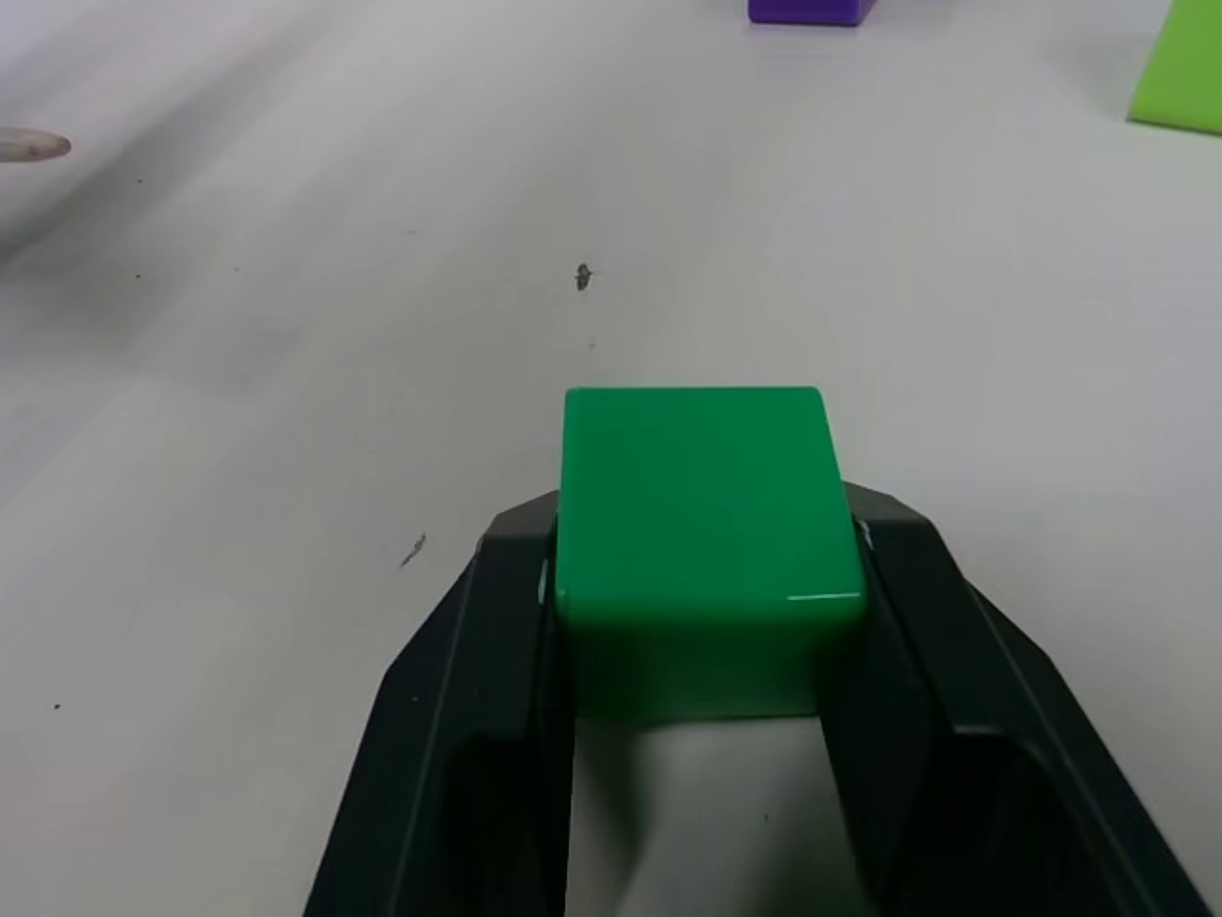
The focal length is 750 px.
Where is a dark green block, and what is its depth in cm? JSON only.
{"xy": [699, 511], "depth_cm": 7.3}
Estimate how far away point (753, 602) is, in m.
0.07
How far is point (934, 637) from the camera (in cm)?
6.2
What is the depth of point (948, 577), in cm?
6.8
